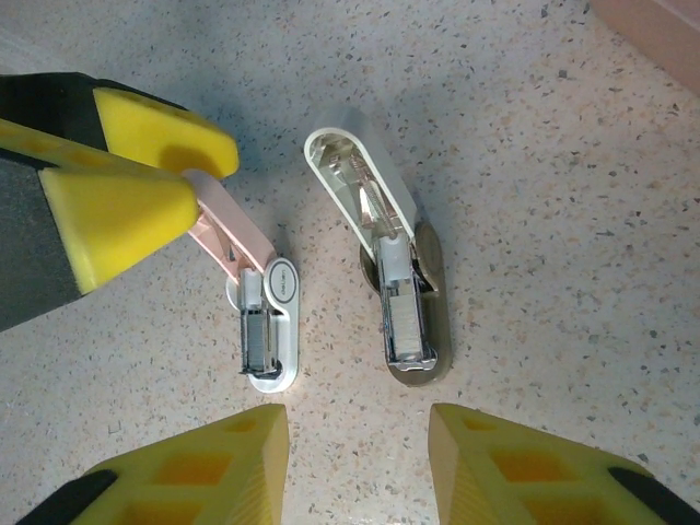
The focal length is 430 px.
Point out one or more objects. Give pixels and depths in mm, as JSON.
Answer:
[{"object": "white mini stapler", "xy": [270, 329], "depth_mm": 212}, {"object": "opened metal-based stapler", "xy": [396, 287], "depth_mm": 173}]

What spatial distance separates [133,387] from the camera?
28.0 centimetres

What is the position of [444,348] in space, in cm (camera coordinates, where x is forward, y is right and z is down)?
(17.1, 3.7, 3.3)

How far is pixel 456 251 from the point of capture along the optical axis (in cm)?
18.3

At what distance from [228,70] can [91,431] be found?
0.266 metres

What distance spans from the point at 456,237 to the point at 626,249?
62 mm

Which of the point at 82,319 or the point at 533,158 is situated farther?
the point at 82,319

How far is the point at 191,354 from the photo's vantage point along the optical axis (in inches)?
10.10

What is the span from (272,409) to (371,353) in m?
0.113

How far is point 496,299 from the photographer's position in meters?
0.171

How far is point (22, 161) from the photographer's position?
3.97 inches

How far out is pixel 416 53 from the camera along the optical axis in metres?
0.210

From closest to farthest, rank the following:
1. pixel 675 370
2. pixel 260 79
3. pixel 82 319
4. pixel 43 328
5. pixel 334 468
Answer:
1. pixel 675 370
2. pixel 334 468
3. pixel 260 79
4. pixel 82 319
5. pixel 43 328

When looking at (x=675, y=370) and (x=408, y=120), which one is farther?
(x=408, y=120)

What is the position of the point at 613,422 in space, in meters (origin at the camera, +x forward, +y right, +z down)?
(0.144, 0.089, 0.053)

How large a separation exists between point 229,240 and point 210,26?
19.7 cm

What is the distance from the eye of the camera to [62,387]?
325 millimetres

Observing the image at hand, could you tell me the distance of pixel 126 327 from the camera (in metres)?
0.295
